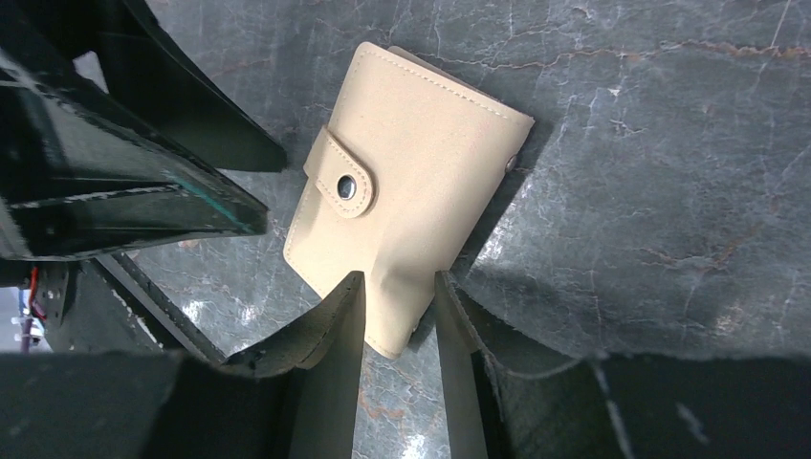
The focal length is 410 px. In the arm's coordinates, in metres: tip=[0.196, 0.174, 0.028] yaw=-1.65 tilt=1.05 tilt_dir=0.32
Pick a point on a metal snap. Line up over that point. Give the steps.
Metal snap: pixel (347, 186)
Where the gripper would land: (405, 277)
Offset right in the picture ~ -0.026 m
Offset up in the picture ~ 0.035 m
Picture right, in the arm's axes = (cos(yaw), sin(yaw)) = (cos(-1.65), sin(-1.65)) = (-0.079, -0.997)
Picture up, in the arm's axes = (-sin(yaw), cos(yaw)) = (0.997, -0.079)
Move = offset right * picture right + offset up * picture up = -0.026 * (-0.079, -0.997) + 0.035 * (0.997, -0.079) = (0.037, 0.023) m
Target = tip + move = (0.196, 0.174) + (0.037, 0.023) = (0.233, 0.197) m
Length of the move = sqrt(0.037**2 + 0.023**2) = 0.044 m
Lined up already (within 0.02 m)? 0.044 >= 0.02, so no
